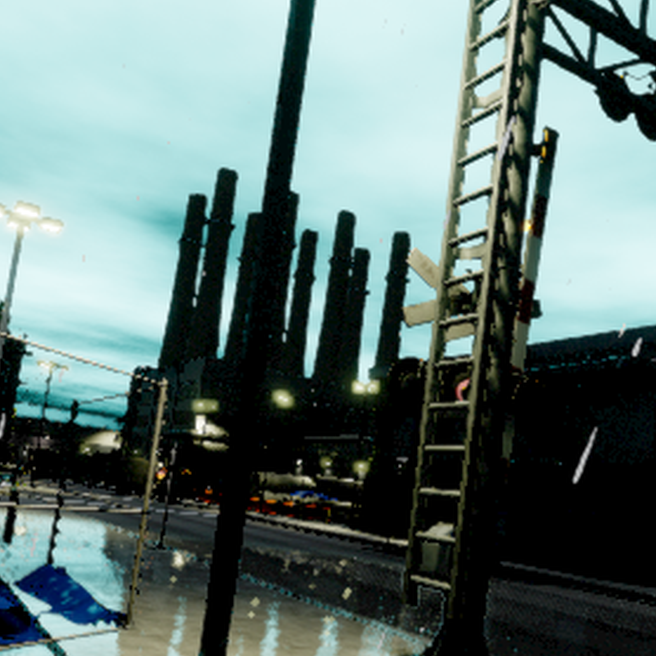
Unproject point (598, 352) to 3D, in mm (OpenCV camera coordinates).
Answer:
(12290, 1337, 34234)

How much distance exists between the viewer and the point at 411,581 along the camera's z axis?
7.90 meters

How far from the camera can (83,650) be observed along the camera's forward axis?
24.6ft

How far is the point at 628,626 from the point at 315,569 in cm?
880

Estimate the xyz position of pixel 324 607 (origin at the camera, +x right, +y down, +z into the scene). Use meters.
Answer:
(-0.05, 4.88, 12.52)

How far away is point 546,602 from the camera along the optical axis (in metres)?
20.4

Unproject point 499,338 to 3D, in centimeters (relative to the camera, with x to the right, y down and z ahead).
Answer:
(187, 17, 825)

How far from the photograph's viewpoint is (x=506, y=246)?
325 inches

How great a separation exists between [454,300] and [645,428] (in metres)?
25.6

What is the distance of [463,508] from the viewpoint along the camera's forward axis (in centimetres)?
742

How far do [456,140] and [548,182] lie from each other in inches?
107

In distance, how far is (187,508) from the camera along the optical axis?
5839cm

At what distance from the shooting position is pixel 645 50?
9679 millimetres

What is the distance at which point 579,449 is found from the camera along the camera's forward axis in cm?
3464

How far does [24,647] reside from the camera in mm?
7885
